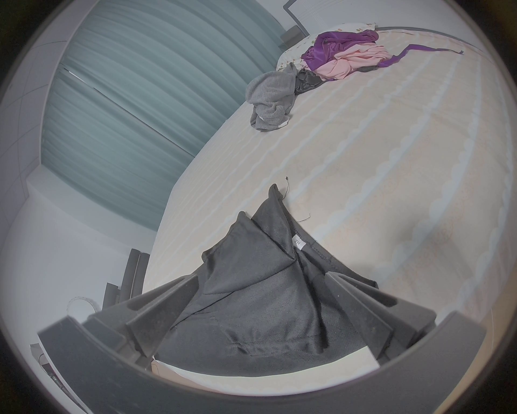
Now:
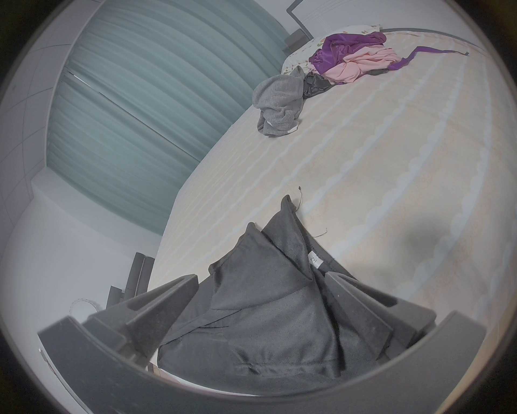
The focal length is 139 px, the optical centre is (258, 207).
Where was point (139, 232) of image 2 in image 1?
[134, 228]
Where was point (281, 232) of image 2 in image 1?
[268, 217]
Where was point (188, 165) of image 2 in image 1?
[182, 160]
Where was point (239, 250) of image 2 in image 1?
[230, 237]
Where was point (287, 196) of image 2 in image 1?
[274, 185]
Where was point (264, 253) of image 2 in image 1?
[252, 238]
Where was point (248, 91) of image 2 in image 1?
[243, 87]
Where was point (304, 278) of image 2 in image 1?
[287, 259]
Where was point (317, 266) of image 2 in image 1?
[300, 248]
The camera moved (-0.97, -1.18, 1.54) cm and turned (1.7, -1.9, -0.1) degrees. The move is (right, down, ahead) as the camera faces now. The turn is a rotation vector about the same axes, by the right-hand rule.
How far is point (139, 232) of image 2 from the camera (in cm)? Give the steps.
Same point in image 1: (134, 228)
Lens distortion: too large to triangulate
Estimated depth ≈ 190.2 cm
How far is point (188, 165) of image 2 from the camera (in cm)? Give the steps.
Same point in image 1: (182, 160)
Lens distortion: too large to triangulate
Estimated depth ≈ 155.8 cm
